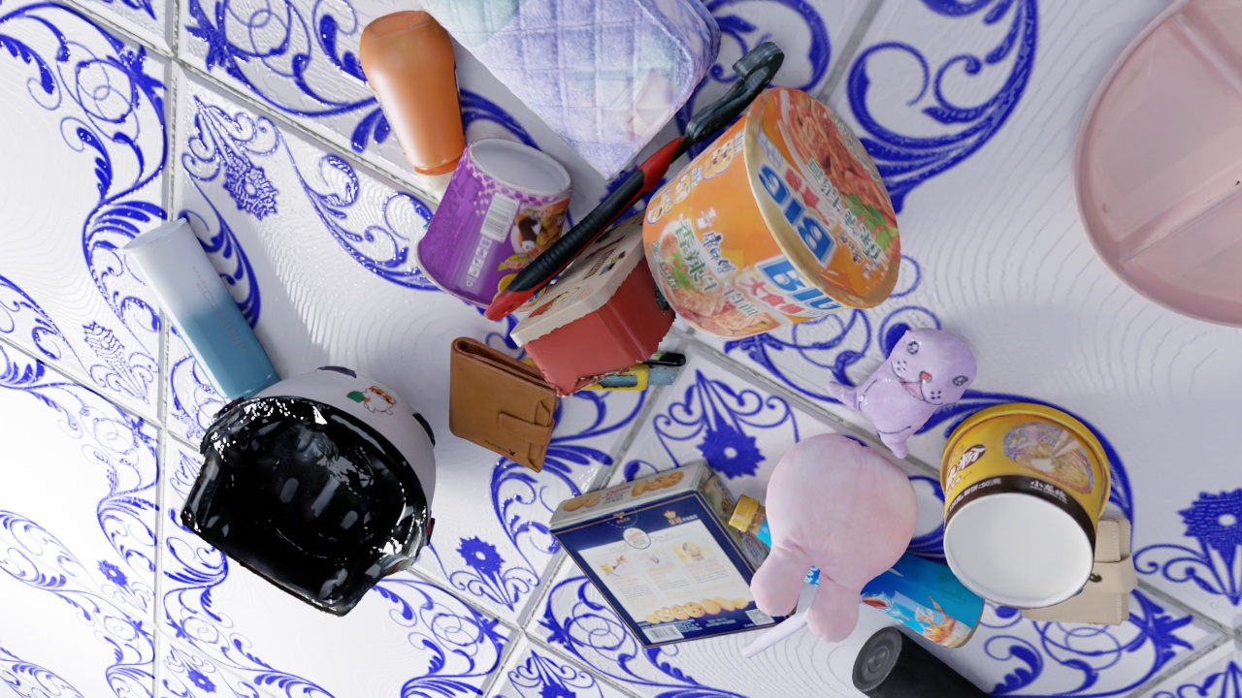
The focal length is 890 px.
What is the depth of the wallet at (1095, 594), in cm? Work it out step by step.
Edges: (1123, 517), (1035, 620)
Real size parallel to the image plane ≈ 11.0 cm
Apparent size = √((1123 − 1035)² + (620 − 517)²) = 135 px
Distance from the camera = focal length × real size / apparent size = 890 × 11.0 / 135 = 72.5 cm
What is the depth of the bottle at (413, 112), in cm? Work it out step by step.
Edges: (368, 24), (448, 183)
Real size parallel to the image plane ≈ 13.6 cm
Apparent size = √((448 − 368)² + (183 − 24)²) = 178 px
Distance from the camera = focal length × real size / apparent size = 890 × 13.6 / 178 = 68.0 cm
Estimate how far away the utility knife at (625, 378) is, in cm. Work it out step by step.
Edges: (581, 389), (681, 366)
Real size parallel to the image plane ≈ 9.1 cm
Apparent size = √((681 − 581)² + (389 − 366)²) = 103 px
Distance from the camera = focal length × real size / apparent size = 890 × 9.1 / 103 = 78.6 cm
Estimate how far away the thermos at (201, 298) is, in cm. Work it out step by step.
Edges: (151, 229), (250, 396)
Real size parallel to the image plane ≈ 19.6 cm
Apparent size = √((250 − 151)² + (396 − 229)²) = 194 px
Distance from the camera = focal length × real size / apparent size = 890 × 19.6 / 194 = 89.9 cm
